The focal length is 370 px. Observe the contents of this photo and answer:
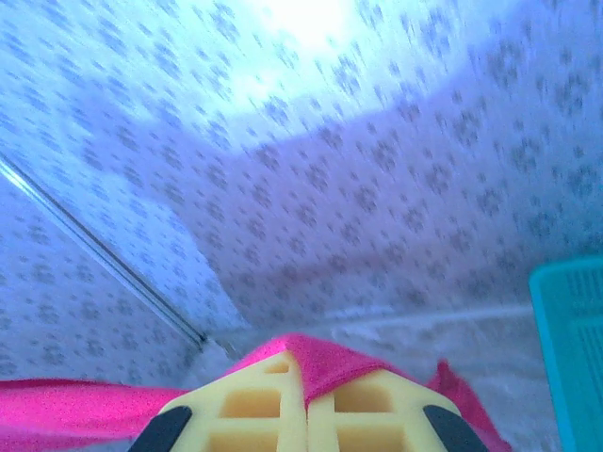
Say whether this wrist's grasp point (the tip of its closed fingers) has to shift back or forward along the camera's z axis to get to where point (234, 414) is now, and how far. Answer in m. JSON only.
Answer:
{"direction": "back", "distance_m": 0.023}

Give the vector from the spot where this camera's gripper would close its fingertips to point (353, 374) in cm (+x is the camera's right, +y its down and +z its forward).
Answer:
(0.9, -0.5, -1.9)

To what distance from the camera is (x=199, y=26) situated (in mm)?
486

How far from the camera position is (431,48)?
17.04 inches

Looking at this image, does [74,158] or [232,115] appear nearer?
[232,115]

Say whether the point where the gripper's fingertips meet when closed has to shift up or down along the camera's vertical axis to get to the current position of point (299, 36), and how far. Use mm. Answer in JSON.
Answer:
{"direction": "up", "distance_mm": 276}

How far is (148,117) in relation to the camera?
0.607m

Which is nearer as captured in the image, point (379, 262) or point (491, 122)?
point (491, 122)

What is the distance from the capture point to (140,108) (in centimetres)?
59.9

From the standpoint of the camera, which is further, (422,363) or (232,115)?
(422,363)

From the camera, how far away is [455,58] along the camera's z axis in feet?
1.421

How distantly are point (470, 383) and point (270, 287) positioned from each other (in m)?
0.440

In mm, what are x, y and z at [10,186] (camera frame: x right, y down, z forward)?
(-618, -84, 771)

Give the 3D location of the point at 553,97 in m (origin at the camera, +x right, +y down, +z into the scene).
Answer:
(0.298, -0.154, 0.433)

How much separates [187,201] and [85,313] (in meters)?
0.390

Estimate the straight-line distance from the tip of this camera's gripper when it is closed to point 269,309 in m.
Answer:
0.826

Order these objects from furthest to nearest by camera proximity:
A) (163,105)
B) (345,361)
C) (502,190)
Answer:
(163,105), (502,190), (345,361)

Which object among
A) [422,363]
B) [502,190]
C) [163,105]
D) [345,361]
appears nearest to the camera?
[345,361]

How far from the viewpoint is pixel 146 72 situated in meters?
0.553

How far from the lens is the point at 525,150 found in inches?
19.03

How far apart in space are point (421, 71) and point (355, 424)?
47.4 centimetres

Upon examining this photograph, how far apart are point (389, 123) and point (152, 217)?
1.746 feet

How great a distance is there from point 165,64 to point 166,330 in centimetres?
72.9

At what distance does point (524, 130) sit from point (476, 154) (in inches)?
2.50

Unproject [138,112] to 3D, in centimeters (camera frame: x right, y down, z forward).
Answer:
(-27.3, -18.9, 60.5)

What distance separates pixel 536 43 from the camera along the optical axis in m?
0.403

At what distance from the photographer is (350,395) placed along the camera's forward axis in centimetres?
7.2
